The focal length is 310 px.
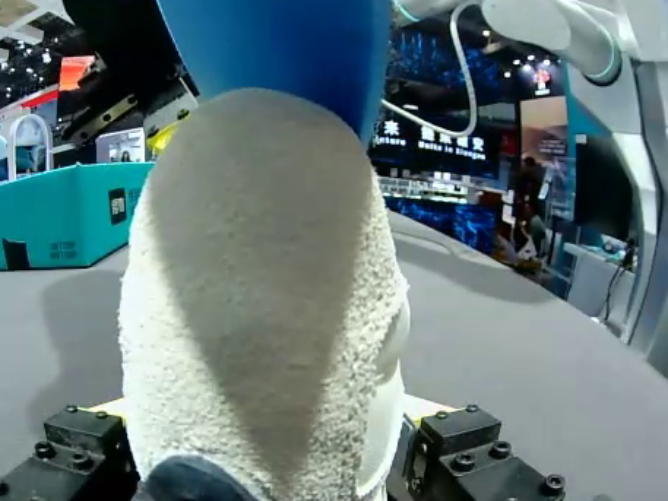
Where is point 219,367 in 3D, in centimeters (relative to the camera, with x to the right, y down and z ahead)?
(-1.9, 1.9, 4.6)

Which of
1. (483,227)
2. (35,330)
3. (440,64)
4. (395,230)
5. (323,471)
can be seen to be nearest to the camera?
(323,471)

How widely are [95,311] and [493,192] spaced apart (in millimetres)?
3334

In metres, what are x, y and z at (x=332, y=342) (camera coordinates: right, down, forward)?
(0.000, 0.016, 0.051)

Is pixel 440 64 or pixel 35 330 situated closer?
pixel 35 330

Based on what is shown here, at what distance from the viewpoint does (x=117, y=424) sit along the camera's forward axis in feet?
0.176

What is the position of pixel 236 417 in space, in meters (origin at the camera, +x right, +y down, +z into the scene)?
(-0.016, 0.028, 0.045)

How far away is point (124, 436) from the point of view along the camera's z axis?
0.055 meters

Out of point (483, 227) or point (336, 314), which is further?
point (483, 227)

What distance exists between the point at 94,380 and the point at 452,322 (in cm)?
27.2

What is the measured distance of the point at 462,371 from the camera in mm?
180

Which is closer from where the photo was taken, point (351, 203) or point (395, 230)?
point (351, 203)

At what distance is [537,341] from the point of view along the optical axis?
0.220 meters

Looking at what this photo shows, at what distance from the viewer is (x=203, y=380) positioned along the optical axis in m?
0.046

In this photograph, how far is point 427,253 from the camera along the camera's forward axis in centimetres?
47.5

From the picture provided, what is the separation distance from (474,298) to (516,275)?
0.157 meters

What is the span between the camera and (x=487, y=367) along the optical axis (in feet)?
0.604

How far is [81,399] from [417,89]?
2.972 m

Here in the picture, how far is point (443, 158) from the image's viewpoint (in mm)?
2614

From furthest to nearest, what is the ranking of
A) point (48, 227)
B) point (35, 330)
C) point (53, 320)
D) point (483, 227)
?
point (483, 227) → point (48, 227) → point (53, 320) → point (35, 330)

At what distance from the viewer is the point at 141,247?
5.1 cm

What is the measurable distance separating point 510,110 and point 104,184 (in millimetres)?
3739

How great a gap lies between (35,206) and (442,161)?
282.4 cm
